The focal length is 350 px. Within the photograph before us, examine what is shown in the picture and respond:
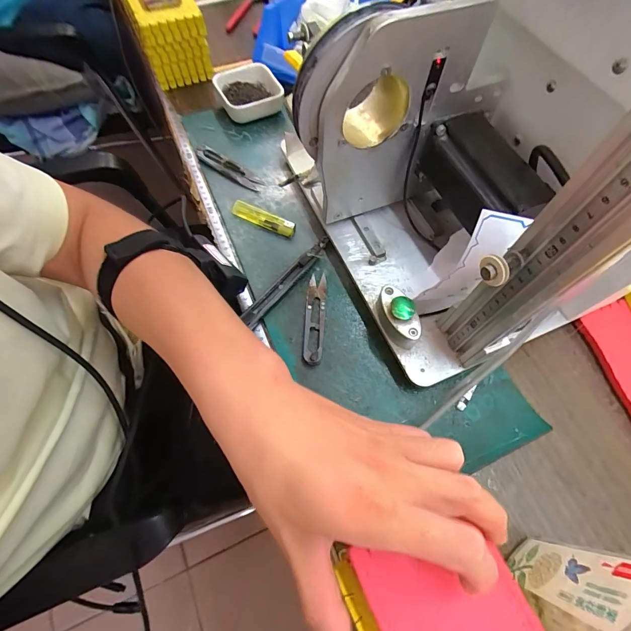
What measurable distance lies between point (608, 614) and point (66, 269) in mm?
423

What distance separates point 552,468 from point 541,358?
102mm

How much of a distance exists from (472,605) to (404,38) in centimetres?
35.2

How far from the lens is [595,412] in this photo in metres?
0.327

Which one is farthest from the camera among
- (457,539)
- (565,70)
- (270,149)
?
(270,149)

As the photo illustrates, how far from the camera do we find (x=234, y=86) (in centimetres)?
49.3

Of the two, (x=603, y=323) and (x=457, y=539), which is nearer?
(x=457, y=539)

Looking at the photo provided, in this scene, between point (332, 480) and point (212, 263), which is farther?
point (212, 263)

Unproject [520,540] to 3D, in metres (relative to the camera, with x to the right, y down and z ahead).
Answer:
(0.167, 0.183, 0.284)

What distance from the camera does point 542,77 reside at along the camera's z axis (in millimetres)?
283

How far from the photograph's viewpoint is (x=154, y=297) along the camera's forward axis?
24.1cm

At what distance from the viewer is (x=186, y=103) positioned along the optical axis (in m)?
0.508

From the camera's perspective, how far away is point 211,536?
33.12 inches

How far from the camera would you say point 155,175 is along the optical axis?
974mm

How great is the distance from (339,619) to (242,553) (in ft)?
2.620

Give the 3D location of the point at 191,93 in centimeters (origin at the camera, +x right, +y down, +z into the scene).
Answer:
(-18.3, -33.0, 51.7)

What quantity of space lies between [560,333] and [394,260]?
0.607ft

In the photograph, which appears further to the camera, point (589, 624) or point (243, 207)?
point (243, 207)

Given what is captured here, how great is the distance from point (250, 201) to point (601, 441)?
438 mm

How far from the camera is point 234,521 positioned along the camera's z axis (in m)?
0.856

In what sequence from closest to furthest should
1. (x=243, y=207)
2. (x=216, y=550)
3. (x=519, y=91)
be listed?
(x=519, y=91), (x=243, y=207), (x=216, y=550)

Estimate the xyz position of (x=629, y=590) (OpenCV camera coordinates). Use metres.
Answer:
(0.161, 0.141, 0.179)

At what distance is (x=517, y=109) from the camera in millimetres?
311
